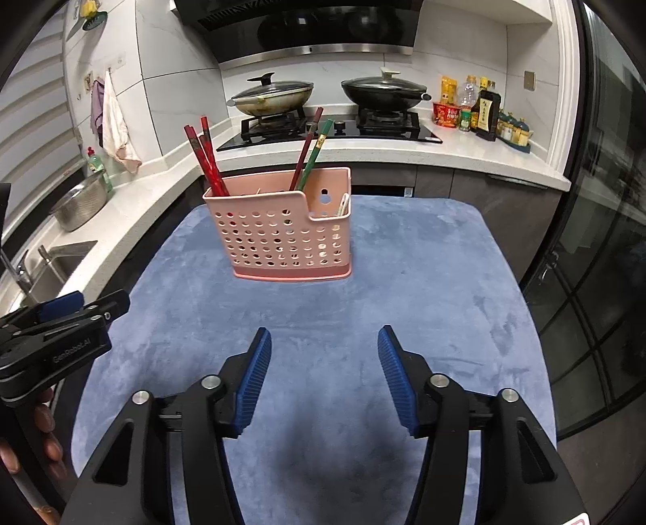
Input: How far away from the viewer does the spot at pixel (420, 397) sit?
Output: 6.7 cm
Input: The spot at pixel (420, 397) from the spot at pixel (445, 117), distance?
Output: 115.1 cm
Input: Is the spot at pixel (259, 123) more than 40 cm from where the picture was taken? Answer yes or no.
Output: yes
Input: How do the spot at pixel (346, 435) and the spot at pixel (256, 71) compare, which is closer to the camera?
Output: the spot at pixel (346, 435)
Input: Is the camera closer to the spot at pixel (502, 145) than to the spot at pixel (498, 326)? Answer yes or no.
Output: no
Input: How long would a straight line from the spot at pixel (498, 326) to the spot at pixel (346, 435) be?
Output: 24.8 cm
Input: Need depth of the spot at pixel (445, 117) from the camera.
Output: 83.6 cm
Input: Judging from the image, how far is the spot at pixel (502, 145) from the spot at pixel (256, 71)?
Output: 117.1 cm
